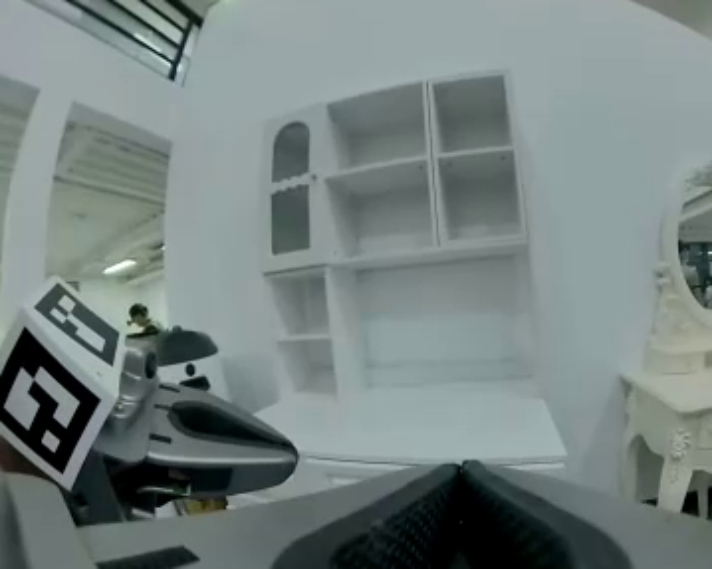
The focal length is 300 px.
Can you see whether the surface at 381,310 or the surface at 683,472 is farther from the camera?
surface at 381,310
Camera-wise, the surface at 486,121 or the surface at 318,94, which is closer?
surface at 486,121
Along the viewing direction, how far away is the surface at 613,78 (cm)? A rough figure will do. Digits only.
92
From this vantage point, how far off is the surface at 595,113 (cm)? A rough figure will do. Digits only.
97
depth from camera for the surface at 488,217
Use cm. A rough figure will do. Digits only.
116
